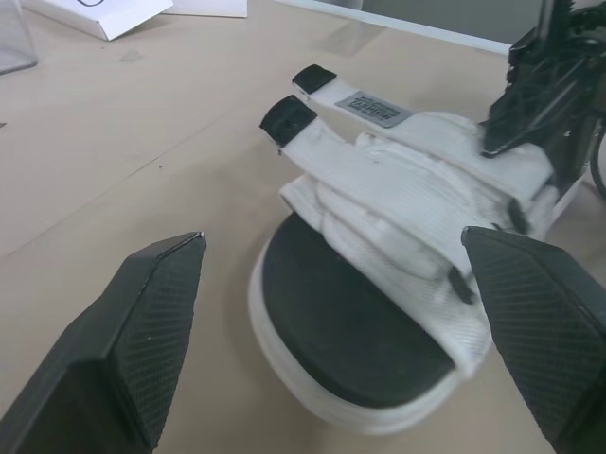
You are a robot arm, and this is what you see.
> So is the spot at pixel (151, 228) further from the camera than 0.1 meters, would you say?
Yes.
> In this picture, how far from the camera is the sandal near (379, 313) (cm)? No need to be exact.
About 14 centimeters.
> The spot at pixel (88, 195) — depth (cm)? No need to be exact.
About 23 centimeters.
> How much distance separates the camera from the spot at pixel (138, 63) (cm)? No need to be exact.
About 40 centimeters.
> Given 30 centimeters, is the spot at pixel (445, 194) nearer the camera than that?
Yes.
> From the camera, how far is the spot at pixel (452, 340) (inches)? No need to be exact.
About 5 inches.
